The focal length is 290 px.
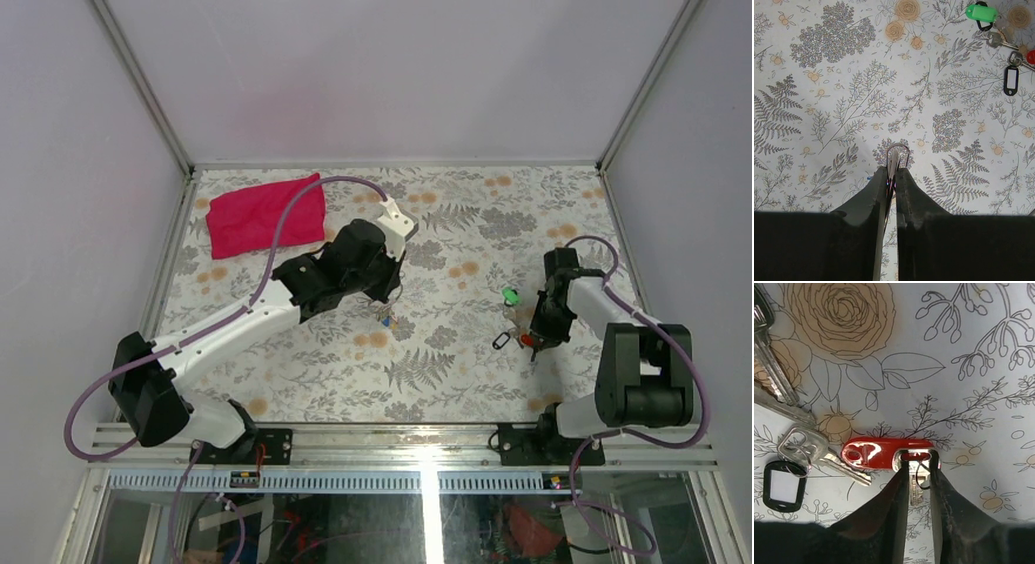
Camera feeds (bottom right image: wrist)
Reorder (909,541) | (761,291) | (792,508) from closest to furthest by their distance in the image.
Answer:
(761,291) → (792,508) → (909,541)

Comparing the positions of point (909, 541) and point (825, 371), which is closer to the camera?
point (825, 371)

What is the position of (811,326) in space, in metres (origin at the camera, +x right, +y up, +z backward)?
(-0.031, 0.036, -0.111)

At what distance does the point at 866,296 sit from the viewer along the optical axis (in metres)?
0.103

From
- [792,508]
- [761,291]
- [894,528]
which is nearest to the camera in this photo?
[894,528]

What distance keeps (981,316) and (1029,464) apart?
0.089 meters

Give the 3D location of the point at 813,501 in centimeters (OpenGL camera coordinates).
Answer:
(-4.9, -4.8, -17.6)

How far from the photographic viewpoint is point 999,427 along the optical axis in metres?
0.136

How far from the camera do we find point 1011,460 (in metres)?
0.150

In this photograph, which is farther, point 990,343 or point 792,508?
point 792,508

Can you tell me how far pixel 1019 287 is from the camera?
9.8 cm

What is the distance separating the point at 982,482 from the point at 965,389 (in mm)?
65

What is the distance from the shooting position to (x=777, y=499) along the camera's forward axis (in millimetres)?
171

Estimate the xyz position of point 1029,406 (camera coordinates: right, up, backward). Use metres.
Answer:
(0.063, 0.008, -0.128)

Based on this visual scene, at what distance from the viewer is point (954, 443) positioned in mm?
143

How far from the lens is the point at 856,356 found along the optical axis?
11.8cm

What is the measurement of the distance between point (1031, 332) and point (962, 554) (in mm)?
94

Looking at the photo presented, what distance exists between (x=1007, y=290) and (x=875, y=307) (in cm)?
4.8

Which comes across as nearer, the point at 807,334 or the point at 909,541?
the point at 807,334

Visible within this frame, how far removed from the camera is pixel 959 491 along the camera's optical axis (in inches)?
6.59

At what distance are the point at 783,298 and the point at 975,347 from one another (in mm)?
73

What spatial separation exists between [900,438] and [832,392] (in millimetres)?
40

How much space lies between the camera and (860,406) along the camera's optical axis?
0.435 ft
